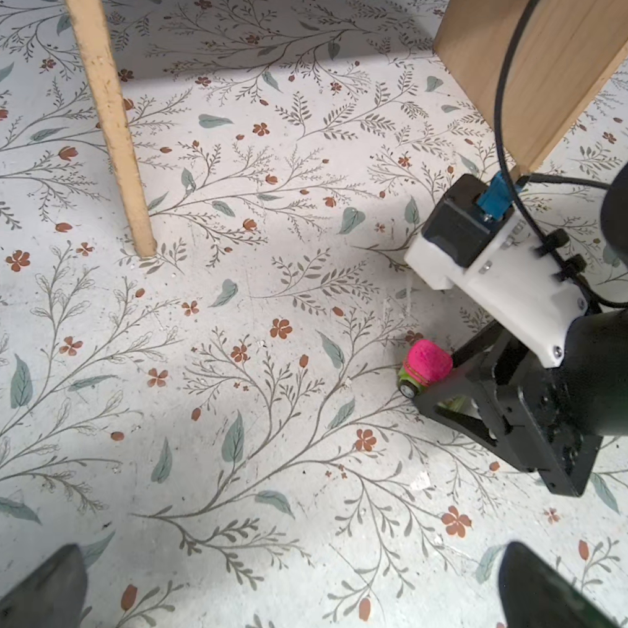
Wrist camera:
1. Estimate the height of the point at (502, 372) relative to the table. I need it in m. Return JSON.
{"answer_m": 0.085}
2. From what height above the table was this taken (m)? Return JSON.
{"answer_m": 0.276}
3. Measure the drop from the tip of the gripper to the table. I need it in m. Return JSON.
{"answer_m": 0.170}
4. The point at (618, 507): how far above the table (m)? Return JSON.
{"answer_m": 0.000}
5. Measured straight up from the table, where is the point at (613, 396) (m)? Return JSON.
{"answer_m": 0.114}
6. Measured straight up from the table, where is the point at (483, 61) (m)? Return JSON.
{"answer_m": 0.036}
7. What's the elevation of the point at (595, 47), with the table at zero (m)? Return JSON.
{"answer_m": 0.109}
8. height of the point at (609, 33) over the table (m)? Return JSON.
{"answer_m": 0.121}
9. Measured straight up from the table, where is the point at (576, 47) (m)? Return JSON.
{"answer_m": 0.100}
